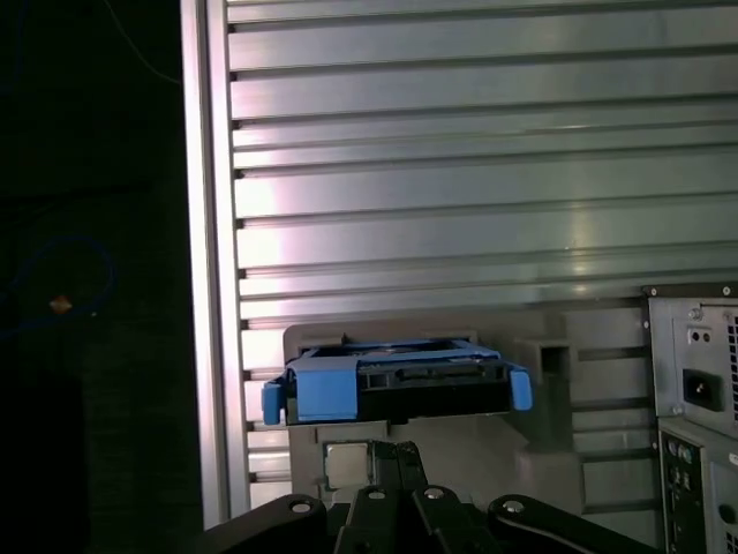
Q: Could you check which is nearer to the camera, point (x=14, y=197) or point (x=556, y=394)? Tell me briefly.
A: point (x=556, y=394)
Q: Camera-to-point (x=228, y=230) range in centimeters? Roughly is fine. Tell me briefly.
A: Around 36cm.
Q: Identify the one closer to the camera: point (x=67, y=75) or point (x=319, y=35). Answer in a sentence.
A: Point (x=319, y=35) sits closer.
Q: Given point (x=32, y=195) and point (x=511, y=519), return the one closer to the camera. Answer in a sentence.
A: Point (x=511, y=519) is closer to the camera.
Q: Measure point (x=319, y=35) to point (x=67, y=75), straight line. In centimeters, please. Roughly is fine. Tell me briefly.
A: 119cm or so.
